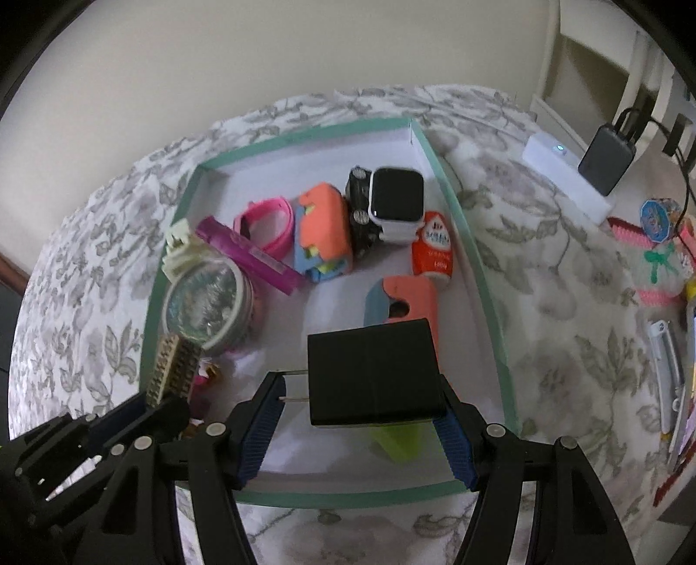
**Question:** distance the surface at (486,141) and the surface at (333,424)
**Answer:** About 12.1in

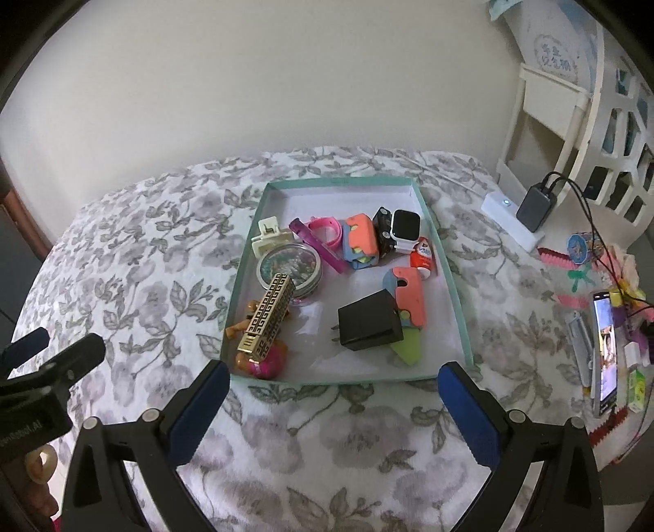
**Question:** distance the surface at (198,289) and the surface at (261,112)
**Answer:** About 16.0in

